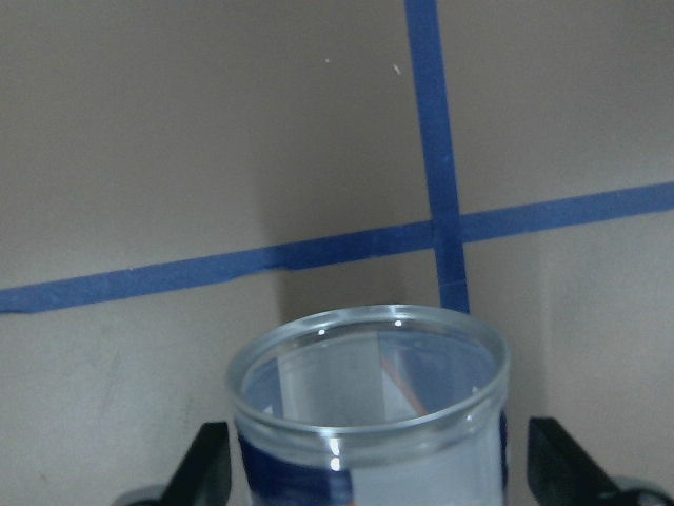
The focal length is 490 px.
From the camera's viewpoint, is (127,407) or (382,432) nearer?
(382,432)

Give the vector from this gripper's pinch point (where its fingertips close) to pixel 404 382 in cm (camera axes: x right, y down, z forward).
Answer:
(1.2, -1.1, 1.9)

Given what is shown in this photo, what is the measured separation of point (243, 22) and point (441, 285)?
0.108 meters

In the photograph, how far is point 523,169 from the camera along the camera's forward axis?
0.546ft

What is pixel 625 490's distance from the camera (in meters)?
0.106

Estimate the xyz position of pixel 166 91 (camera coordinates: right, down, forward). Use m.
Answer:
(-0.055, -0.052, 0.155)

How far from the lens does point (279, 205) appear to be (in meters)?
0.165

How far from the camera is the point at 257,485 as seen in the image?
6.00 inches

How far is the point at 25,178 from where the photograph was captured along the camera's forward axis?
6.25 inches

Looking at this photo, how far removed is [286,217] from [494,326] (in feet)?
0.277

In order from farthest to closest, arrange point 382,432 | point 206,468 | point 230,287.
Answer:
point 230,287, point 382,432, point 206,468

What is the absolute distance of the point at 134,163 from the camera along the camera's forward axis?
15.9cm

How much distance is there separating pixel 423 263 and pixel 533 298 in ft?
0.140

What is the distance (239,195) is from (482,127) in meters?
0.084

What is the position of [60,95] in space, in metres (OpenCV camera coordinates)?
(-0.088, -0.050, 0.154)

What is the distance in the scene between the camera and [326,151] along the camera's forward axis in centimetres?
16.2

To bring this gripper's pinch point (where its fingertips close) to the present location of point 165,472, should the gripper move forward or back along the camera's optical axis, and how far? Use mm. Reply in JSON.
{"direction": "forward", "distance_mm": 23}

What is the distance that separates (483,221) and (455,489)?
90mm

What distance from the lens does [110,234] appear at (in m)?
0.164

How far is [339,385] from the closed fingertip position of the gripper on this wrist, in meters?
0.024

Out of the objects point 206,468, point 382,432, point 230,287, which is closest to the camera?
point 206,468

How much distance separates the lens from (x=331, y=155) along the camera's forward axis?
0.162 meters

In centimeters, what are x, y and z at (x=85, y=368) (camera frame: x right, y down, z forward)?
(-9.0, 4.0, 17.3)

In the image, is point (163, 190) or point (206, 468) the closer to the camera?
point (206, 468)

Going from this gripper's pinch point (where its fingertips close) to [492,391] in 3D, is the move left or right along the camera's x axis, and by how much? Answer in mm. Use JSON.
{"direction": "right", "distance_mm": 44}
